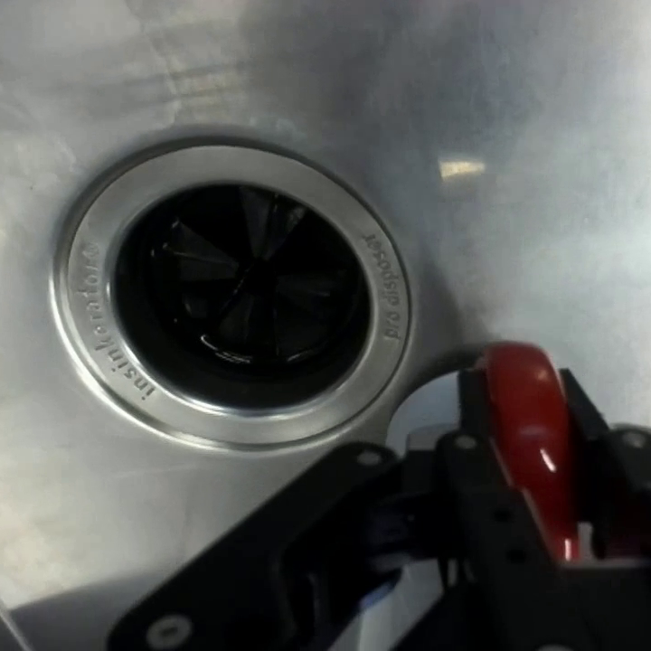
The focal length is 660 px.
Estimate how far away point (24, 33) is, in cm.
17.6
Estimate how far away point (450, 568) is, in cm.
12.6
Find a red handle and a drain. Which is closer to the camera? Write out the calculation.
Red handle: at (528, 403), depth ≈ 13.9 cm
Drain: at (231, 283), depth ≈ 24.8 cm
Depths: 13.9 < 24.8
Closer: red handle
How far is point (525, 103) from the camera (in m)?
0.190
